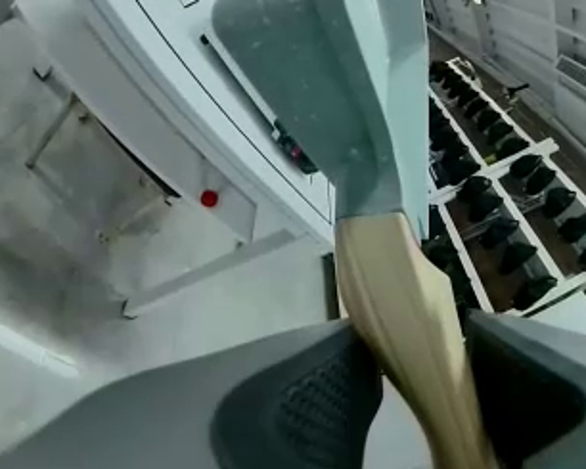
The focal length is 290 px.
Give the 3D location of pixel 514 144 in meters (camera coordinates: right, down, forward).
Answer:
(1.543, -0.623, 1.572)

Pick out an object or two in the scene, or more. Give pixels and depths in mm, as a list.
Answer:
- pan (318, 54): 62 mm
- handle (412, 378): 75 mm

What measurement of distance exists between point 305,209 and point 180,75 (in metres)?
0.316

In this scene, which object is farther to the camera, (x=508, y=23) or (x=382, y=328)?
(x=508, y=23)

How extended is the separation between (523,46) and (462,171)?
2.482 meters

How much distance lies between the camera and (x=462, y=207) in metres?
1.933

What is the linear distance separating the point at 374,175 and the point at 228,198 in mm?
657

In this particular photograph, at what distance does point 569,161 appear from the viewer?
175.9 centimetres

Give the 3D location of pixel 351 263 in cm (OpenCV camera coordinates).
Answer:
(1.6, 0.8, 8.3)

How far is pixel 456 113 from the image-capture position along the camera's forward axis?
7.563ft

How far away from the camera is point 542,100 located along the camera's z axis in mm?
2150

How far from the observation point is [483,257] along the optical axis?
6.486 feet

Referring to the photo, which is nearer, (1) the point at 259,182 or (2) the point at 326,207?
(1) the point at 259,182

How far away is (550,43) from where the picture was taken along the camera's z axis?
68.30 inches

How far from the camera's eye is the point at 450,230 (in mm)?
1664

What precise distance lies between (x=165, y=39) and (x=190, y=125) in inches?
4.92

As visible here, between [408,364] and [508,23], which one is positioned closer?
[408,364]

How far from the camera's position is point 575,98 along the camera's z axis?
147.5 centimetres
